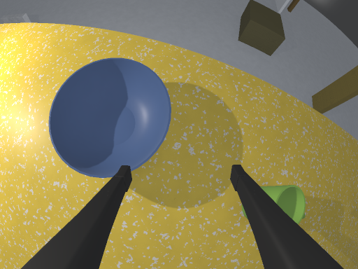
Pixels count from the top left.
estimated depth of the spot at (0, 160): 0.236 meters
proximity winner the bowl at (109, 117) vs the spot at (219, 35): the bowl at (109, 117)
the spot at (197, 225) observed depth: 0.272 meters
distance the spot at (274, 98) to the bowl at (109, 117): 0.367 meters
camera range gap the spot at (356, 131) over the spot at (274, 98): 1.211 meters
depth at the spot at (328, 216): 0.312 meters
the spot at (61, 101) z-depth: 0.243 meters
